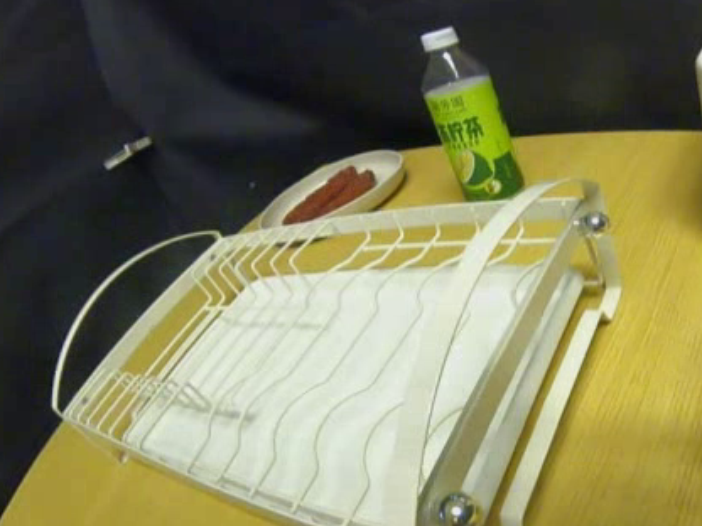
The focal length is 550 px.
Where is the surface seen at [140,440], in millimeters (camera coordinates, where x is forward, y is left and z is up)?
(468, 208, -162)

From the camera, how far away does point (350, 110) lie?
89.1 centimetres

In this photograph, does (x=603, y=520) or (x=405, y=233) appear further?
(x=405, y=233)

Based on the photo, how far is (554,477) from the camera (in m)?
0.233

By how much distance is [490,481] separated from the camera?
9.11 inches

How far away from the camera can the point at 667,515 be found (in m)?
0.184

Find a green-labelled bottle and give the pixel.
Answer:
[473,125]

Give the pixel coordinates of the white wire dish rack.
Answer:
(334, 359)

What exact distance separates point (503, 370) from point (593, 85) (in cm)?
56.8

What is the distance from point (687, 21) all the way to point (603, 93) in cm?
15.8

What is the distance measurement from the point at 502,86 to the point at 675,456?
63.4 cm

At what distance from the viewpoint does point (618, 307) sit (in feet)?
1.050

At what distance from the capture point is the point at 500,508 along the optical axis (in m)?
0.230

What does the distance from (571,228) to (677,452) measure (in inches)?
5.95

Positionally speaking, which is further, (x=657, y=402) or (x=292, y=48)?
(x=292, y=48)

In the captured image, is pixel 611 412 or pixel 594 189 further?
pixel 594 189

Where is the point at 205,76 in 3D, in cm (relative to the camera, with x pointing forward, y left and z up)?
(101.9, 32.8, 43.1)

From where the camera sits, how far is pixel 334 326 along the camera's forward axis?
1.458ft

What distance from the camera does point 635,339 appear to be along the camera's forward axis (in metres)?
0.289
